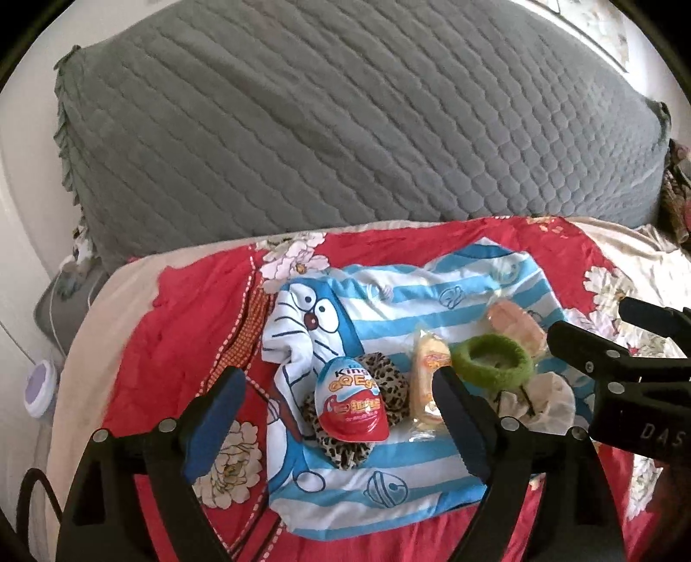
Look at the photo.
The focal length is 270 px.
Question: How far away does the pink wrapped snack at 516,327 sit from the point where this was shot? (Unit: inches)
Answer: ~9.1 inches

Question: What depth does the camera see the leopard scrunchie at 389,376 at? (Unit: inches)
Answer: ~9.2 inches

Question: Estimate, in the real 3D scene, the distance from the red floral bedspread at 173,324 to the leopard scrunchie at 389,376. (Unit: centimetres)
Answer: ~28.2 centimetres

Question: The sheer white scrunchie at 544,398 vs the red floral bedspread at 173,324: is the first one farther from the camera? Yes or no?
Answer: no

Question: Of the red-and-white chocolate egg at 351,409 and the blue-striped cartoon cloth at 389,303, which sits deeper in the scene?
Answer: the blue-striped cartoon cloth

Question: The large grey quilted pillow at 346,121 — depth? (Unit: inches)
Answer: ~15.1 inches

